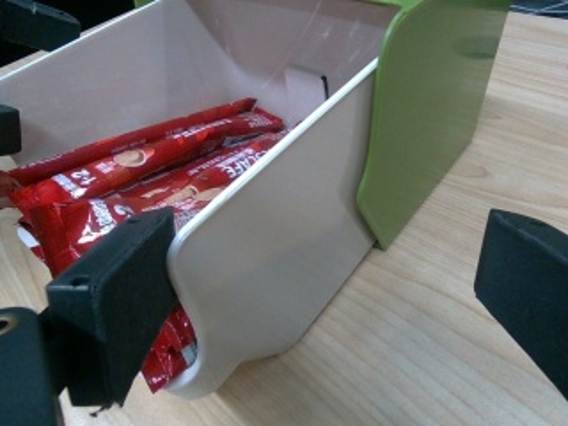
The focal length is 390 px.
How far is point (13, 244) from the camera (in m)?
0.253
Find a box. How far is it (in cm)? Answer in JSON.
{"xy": [267, 252], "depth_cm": 11.0}
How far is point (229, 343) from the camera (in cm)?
12.5
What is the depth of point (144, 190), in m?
0.174
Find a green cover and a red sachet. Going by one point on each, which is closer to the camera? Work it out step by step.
Green cover: at (437, 57), depth ≈ 15.2 cm
Red sachet: at (110, 173), depth ≈ 17.4 cm
Depths: 15.2 < 17.4
Closer to the camera: green cover
